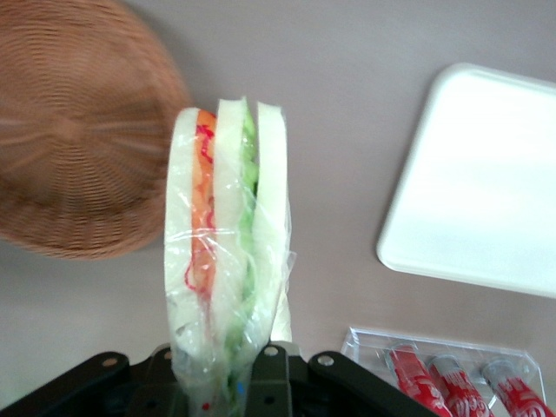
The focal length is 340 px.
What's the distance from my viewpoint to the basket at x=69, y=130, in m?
Approximately 0.381 m.
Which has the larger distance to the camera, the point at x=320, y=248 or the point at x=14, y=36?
The point at x=320, y=248.
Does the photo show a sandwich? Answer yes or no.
Yes.
